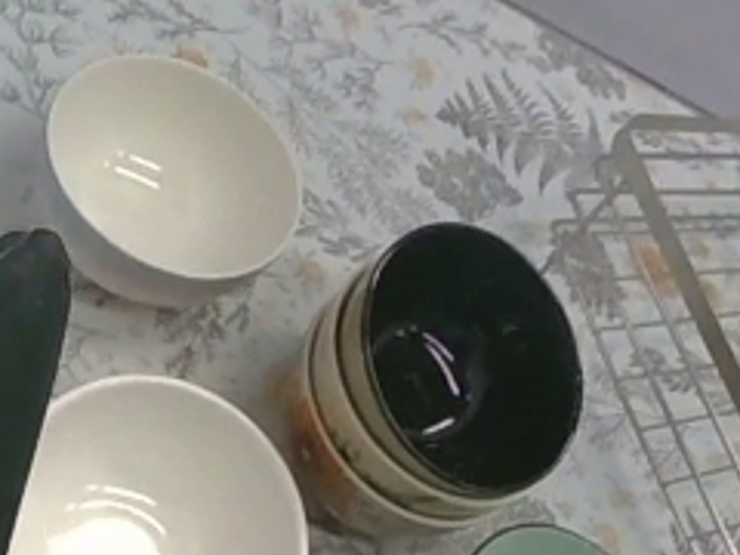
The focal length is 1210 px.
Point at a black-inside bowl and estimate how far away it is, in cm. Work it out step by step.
Pixel: (470, 346)
Endpoints: (410, 236), (533, 482)
Size in the image = √((533 − 410)² + (482 − 236)²) = 275 px
Real size ≈ 11.1 cm
Depth = focal length × real size / size in the image = 1210 × 11.1 / 275 = 48.8 cm
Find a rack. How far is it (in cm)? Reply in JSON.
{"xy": [716, 223], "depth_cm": 84.1}
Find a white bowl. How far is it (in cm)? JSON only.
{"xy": [177, 186], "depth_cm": 57.0}
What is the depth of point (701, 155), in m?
0.874
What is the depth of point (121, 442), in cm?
46.6
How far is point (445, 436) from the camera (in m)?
0.519
